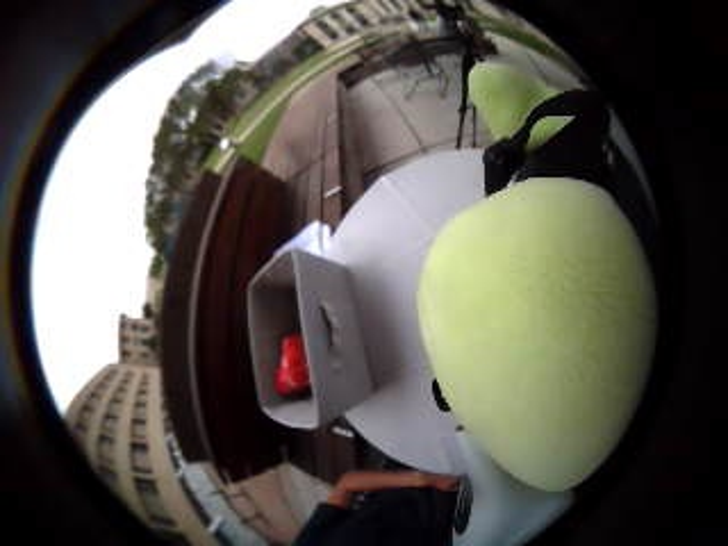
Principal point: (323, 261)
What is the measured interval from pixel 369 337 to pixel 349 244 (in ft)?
0.784

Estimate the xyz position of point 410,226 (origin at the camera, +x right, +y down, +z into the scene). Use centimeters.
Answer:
(19.9, -8.0, 37.4)

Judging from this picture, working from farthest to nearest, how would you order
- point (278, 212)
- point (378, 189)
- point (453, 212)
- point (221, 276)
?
point (278, 212) → point (221, 276) → point (378, 189) → point (453, 212)

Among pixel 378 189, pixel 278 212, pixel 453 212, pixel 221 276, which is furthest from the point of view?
pixel 278 212

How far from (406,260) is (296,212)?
40.77 inches

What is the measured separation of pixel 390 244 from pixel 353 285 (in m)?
0.128

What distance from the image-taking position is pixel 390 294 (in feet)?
1.156

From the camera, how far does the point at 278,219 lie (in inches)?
54.67

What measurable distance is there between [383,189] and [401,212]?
0.327 feet

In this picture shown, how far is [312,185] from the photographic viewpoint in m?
1.260

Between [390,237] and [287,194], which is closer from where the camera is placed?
[390,237]

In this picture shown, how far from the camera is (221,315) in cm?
90.8

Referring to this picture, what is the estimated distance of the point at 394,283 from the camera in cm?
35.5

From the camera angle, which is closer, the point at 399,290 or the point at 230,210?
the point at 399,290

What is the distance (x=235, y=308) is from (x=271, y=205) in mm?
848

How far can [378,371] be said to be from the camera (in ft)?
1.022

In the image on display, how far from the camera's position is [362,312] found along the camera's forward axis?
0.376 meters

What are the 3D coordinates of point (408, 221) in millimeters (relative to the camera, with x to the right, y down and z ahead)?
(197, -92, 380)

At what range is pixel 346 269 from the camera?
0.443 m

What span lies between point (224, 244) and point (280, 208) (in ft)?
1.945

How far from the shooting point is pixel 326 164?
1.258 m

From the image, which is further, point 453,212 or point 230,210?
point 230,210

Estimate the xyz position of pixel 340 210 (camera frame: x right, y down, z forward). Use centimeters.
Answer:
(9.8, -29.9, 100.6)
